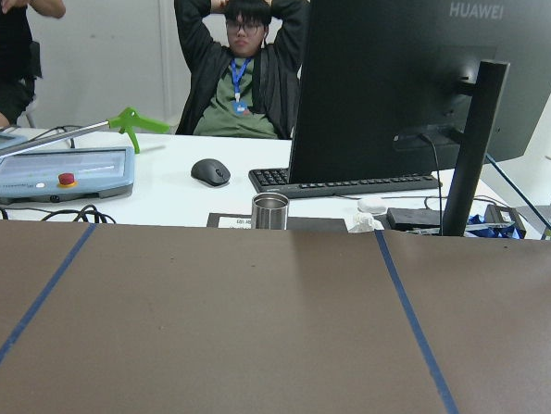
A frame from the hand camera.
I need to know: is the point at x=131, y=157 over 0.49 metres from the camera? yes
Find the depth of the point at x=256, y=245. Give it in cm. about 57.1 centimetres
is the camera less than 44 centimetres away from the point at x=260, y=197 no
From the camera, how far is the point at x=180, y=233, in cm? about 58.5 centimetres
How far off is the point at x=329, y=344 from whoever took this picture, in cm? about 42.3 centimetres
